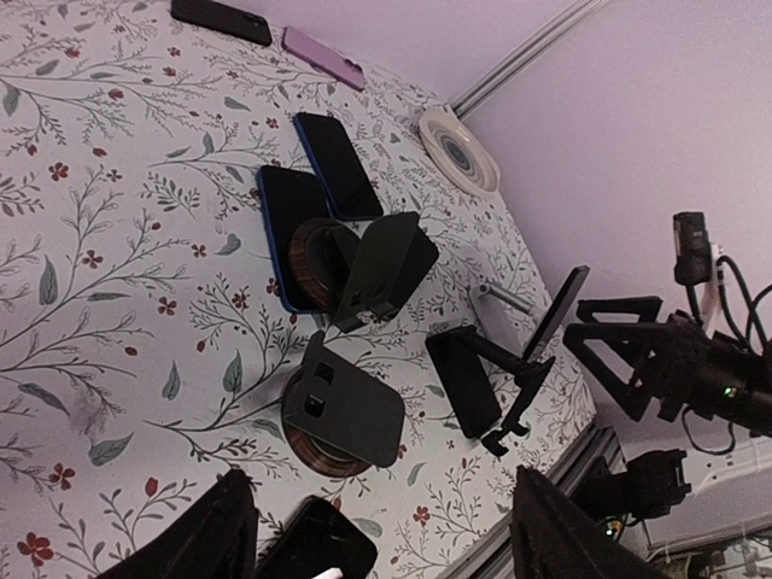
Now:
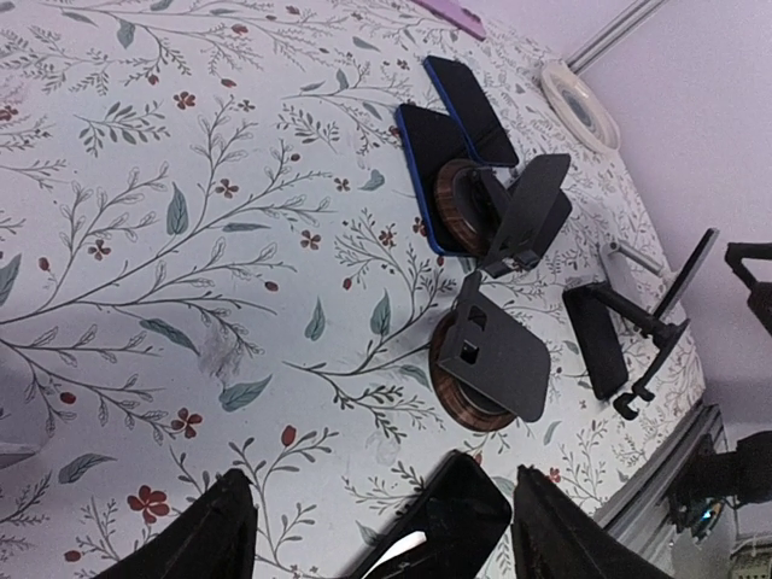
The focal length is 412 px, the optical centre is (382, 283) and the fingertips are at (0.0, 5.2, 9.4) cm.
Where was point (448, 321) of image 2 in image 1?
[297, 377]
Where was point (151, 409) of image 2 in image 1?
[31, 464]
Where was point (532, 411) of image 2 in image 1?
[385, 458]
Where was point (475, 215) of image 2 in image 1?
[328, 273]
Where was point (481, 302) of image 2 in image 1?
[328, 358]
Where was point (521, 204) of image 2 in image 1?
[368, 262]
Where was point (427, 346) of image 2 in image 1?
[279, 401]
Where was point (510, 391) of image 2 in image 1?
[360, 440]
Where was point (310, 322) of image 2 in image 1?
[167, 383]
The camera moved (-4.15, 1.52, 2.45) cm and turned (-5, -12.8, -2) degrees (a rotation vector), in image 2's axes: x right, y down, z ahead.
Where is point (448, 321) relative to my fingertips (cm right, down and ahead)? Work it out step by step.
Same point in image 1: (297, 377)
Lens distortion: small
Without the rotation = (297, 377) rotated by (5, 12.8, 2) degrees = (388, 337)
Disparity in x = 388 - 448 = -60 px
Pixels from centre = 388 - 382 = 6 px
Depth = (focal length × move right - pixels from centre × move ahead) / disparity = (412 × (-4.15) - 6 × 2.45) / (-60) = (-1709.8 - 14.7) / (-60) = -1724.5 / (-60) = 28.7 cm
Right of the camera = (x - centre x) × depth / focal length = (448 - 382) × 28.7 / 412 = 4.6 cm
Down from the camera = (y - centre y) × depth / focal length = (321 - 283) × 28.7 / 412 = 2.6 cm
Offset = (right, down, depth) - fingertips = (4.6, 2.6, 28.7) - (0.0, 5.2, 9.4) = (4.6, -2.6, 19.3) cm
Would closing now pinch that exact spot? no
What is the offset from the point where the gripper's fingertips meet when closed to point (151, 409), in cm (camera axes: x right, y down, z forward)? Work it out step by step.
Same point in image 1: (31, 464)
Lens distortion: too large to triangulate
Depth by eye ≈ 17.3 cm
Right of the camera ≈ -11.3 cm
Down from the camera ≈ 6.1 cm
Offset = (right, down, depth) - fingertips = (-11.3, 6.1, 17.3) - (0.0, 5.2, 9.4) = (-11.3, 0.9, 7.9) cm
Would closing now pinch that exact spot? no
